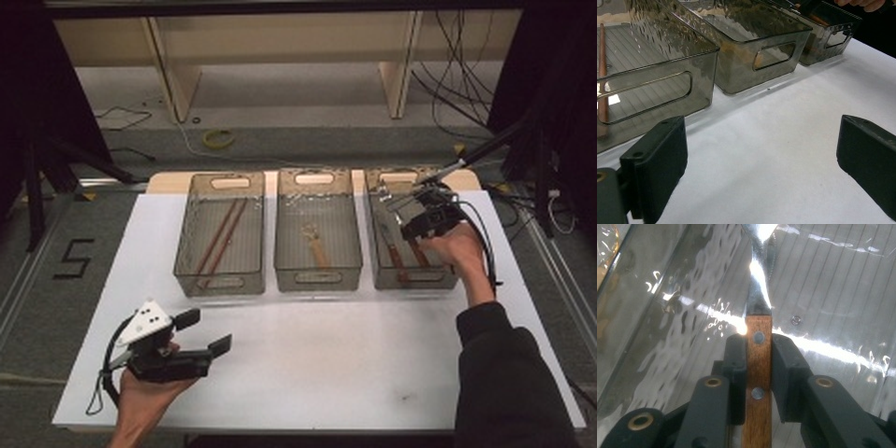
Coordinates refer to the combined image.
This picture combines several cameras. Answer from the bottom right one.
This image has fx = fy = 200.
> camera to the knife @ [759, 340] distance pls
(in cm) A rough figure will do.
Around 9 cm.
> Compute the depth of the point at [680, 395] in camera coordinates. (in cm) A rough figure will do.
Around 17 cm.
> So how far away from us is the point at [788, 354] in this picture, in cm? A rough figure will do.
Around 8 cm.
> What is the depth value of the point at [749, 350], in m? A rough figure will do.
Around 0.09 m.
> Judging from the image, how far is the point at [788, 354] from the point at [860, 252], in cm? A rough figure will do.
Around 15 cm.
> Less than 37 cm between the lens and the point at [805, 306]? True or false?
True.
